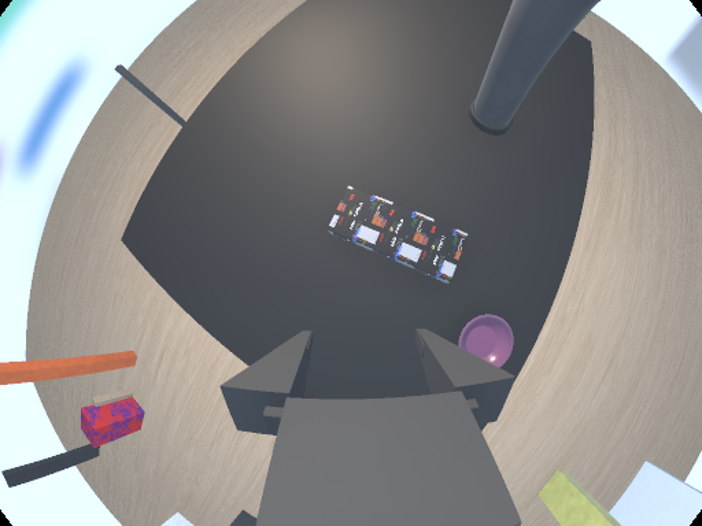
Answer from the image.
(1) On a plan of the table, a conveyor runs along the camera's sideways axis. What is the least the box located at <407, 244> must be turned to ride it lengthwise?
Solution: 25 deg
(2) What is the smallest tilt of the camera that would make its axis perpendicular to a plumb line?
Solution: 79 deg
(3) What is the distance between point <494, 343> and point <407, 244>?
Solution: 0.215 m
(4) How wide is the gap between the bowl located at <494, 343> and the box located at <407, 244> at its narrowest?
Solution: 0.067 m
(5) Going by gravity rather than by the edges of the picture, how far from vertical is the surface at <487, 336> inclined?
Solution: 89 deg
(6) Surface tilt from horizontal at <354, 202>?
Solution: 0 deg
